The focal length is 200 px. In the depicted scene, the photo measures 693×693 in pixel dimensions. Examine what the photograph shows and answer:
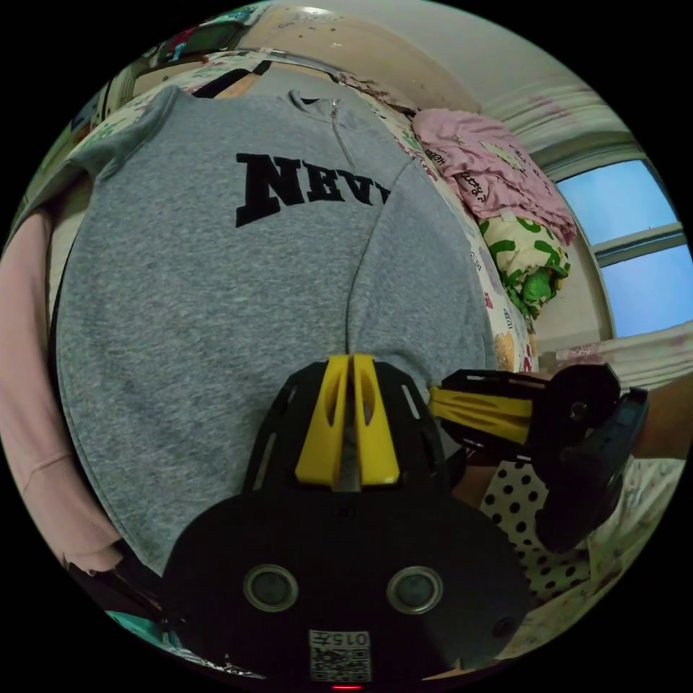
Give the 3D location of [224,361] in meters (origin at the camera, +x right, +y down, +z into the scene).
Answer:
(-0.101, 0.006, 0.147)

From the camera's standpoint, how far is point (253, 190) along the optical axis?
0.179 metres

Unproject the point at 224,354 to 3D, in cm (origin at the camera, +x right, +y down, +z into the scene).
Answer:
(-10.2, 0.0, 14.7)

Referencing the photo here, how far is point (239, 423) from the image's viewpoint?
14.5 centimetres

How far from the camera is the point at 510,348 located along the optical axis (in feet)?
1.984

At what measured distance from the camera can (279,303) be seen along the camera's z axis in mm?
181

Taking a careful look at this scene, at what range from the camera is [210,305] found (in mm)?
146

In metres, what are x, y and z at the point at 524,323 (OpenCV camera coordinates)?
(1.081, -0.189, 0.960)

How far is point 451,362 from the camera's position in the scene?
0.307m

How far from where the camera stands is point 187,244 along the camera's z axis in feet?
0.455

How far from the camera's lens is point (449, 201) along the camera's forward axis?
22.67 inches

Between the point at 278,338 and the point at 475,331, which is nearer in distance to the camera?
the point at 278,338

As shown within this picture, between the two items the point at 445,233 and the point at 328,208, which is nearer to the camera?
the point at 328,208

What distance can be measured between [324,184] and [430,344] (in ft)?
0.937

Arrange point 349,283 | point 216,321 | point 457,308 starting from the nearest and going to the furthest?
point 216,321 < point 349,283 < point 457,308

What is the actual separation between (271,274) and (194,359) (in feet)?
0.345

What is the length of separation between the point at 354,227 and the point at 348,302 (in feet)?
0.394

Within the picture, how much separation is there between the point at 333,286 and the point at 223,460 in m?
0.199

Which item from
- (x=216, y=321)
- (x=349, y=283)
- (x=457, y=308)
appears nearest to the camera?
(x=216, y=321)

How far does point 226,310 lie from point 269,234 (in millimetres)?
97

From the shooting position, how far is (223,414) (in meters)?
0.140

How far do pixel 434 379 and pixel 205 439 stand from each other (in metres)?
0.271

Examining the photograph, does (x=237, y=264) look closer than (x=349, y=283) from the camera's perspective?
Yes
